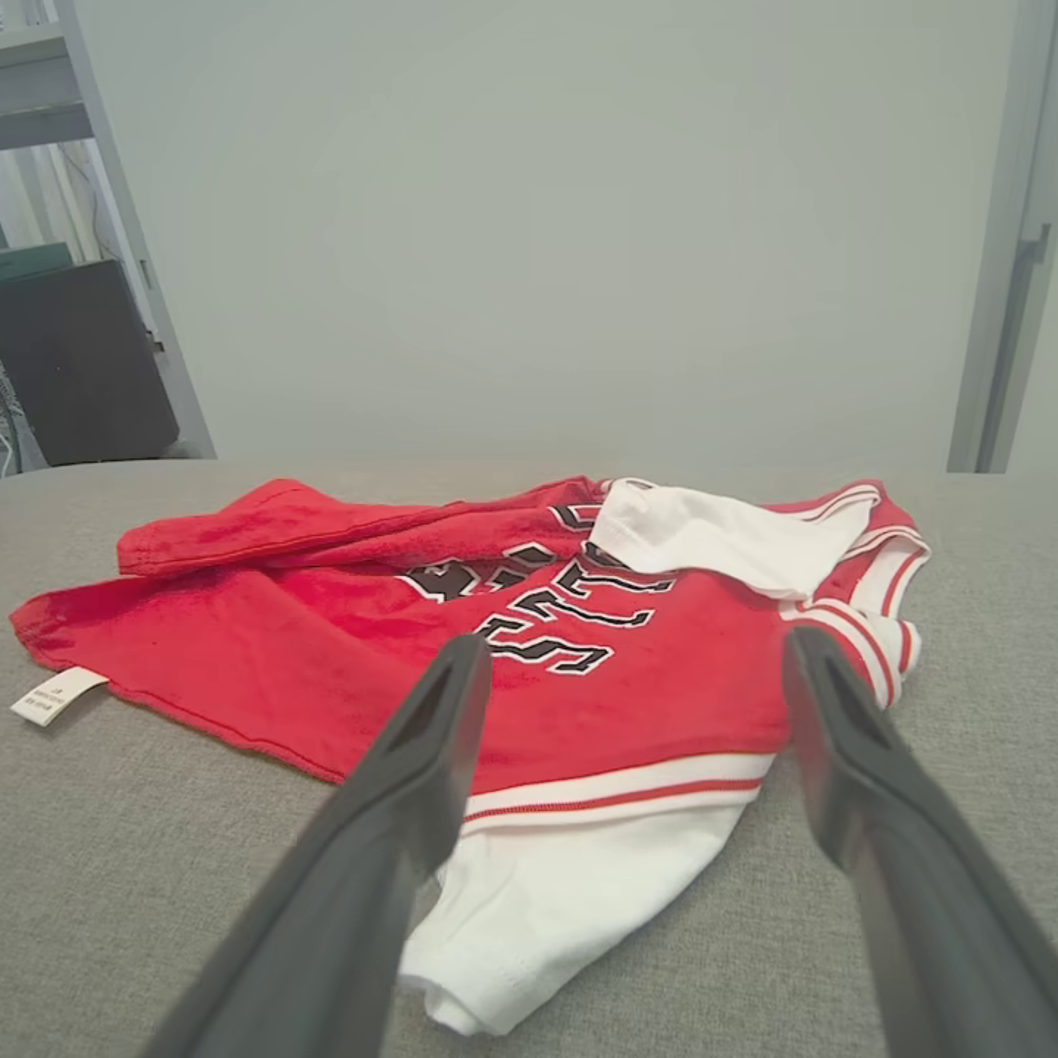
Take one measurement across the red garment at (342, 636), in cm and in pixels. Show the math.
Real span ≈ 41.5 cm
Edges: (19, 638), (911, 634)
Apparent span = √((911 − 19)² + (638 − 634)²) = 892 px
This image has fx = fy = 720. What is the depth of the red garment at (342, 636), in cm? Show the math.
Distance = focal length × real span / apparent span = 720 × 41.5 / 892 = 33.5 cm
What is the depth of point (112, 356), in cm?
172.6
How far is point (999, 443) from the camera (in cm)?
79.6
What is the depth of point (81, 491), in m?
0.562
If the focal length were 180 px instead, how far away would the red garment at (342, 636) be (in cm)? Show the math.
Distance = focal length × real span / apparent span = 180 × 41.5 / 892 = 8.4 cm
